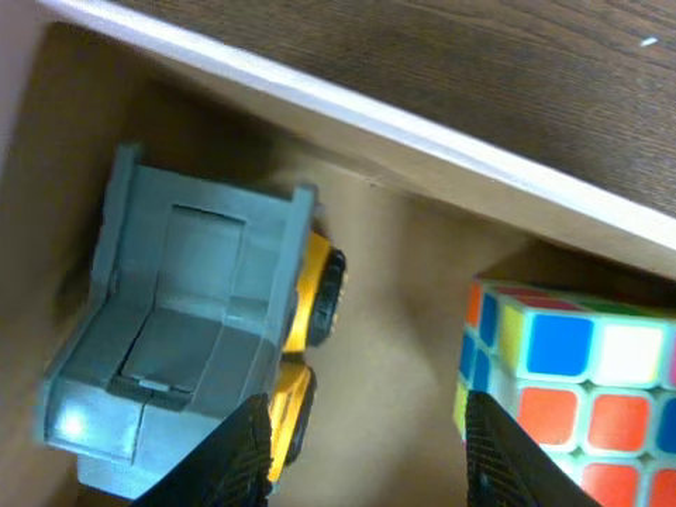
### Say how far the spot at pixel (644, 141) is from the toy truck at (176, 338). Report lengths in centimeters. Reply in plain English.
It comes to 17.6 centimeters.

### Say how far the colour cube at (599, 380) is from the spot at pixel (185, 382). Report lengths in centimeters. Reply in plain English.
It comes to 10.8 centimeters.

### Say how far the spot at pixel (535, 79) is from the spot at pixel (134, 216). Report lengths in centimeters. Reply in plain English.
It comes to 14.5 centimeters.

### Say how far the spot at pixel (652, 337) is from the spot at pixel (462, 406). Report lengths in centimeters. Reply in plain English.
It comes to 7.0 centimeters.

### Determine whether the spot at pixel (644, 141) is positioned farther from the camera than the toy truck at (176, 338). True or false?
True

### Work out which of the spot at pixel (462, 406) and the colour cube at (599, 380) is closer to the camera. Reply in plain English.
The colour cube at (599, 380) is closer to the camera.

### what depth is the spot at pixel (185, 382) at
Report lengths in centimeters. Reply in plain English.
The depth is 11.5 centimeters.

### More than 8 centimeters between the camera and the spot at pixel (535, 79)? True or false?
True

